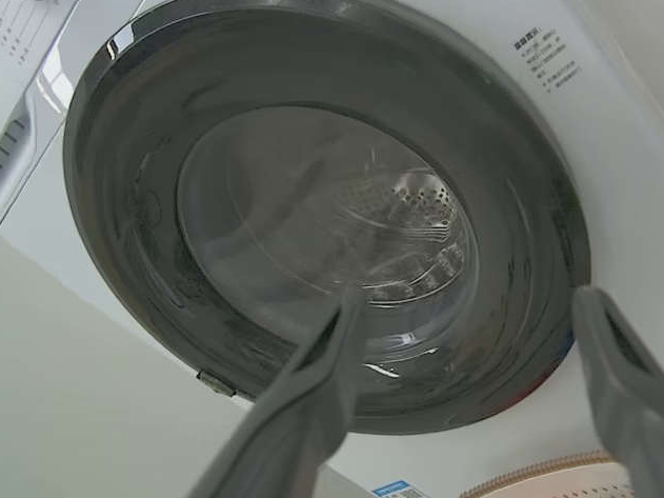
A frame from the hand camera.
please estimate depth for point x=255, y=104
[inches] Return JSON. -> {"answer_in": 17.2}
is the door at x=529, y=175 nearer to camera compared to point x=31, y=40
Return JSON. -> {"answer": true}
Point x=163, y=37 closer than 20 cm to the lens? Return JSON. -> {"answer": false}
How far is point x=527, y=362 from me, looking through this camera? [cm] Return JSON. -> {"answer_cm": 46.4}
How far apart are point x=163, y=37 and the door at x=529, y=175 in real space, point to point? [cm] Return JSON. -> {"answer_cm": 27.3}
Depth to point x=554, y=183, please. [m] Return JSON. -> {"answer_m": 0.356}
